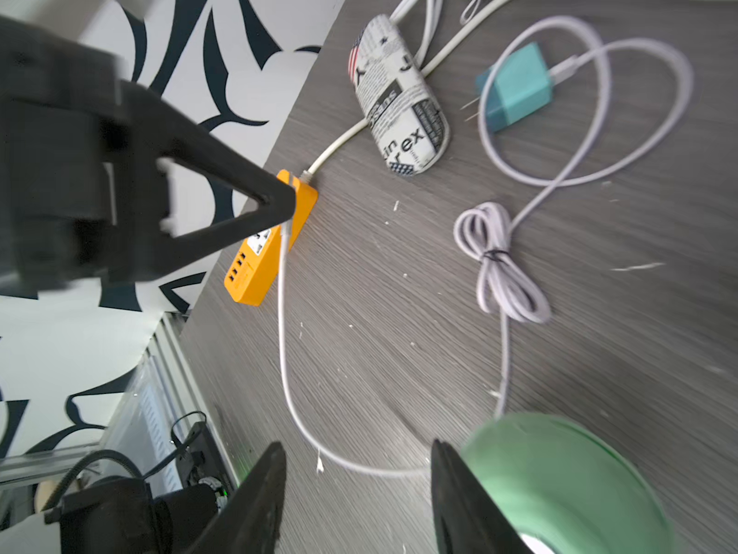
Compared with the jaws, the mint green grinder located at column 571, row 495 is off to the right.
